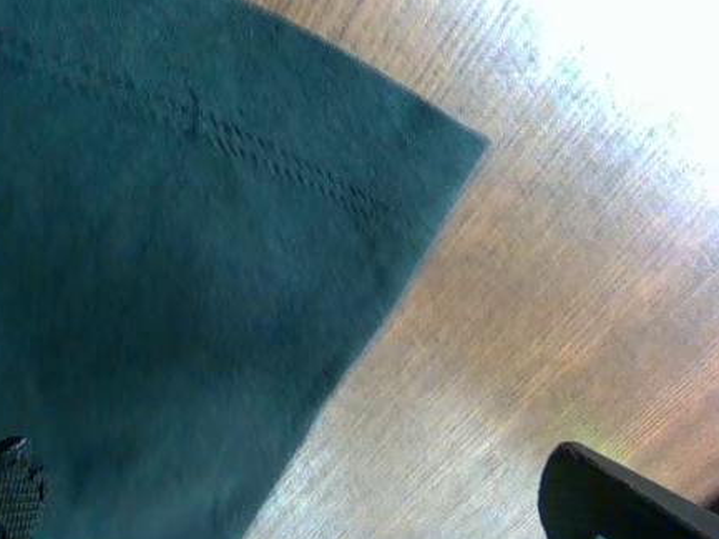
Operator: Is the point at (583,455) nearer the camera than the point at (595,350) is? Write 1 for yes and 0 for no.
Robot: 1
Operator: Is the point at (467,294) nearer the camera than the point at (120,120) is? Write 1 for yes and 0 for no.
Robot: 0
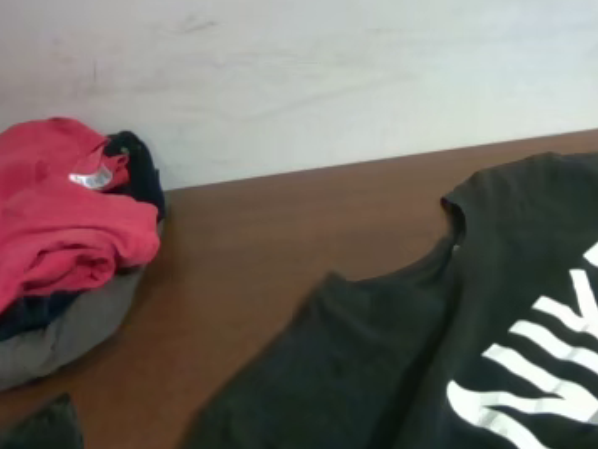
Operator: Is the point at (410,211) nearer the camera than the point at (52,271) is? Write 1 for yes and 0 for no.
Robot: 0
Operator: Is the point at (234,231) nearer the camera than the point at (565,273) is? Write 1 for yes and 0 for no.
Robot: 0
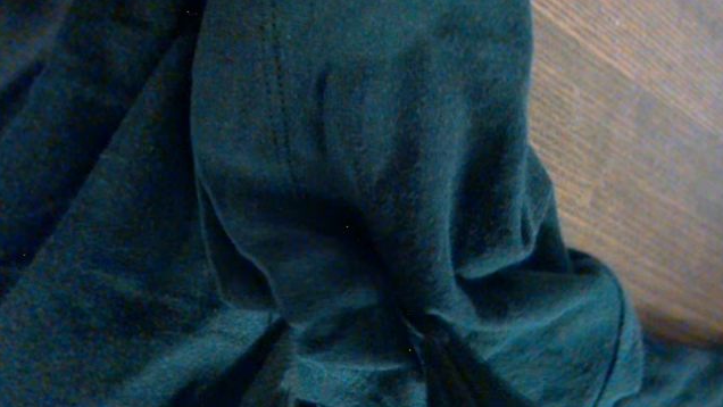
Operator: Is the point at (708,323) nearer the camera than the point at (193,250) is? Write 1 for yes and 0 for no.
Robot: 0
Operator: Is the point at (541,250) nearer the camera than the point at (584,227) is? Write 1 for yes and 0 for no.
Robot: 1
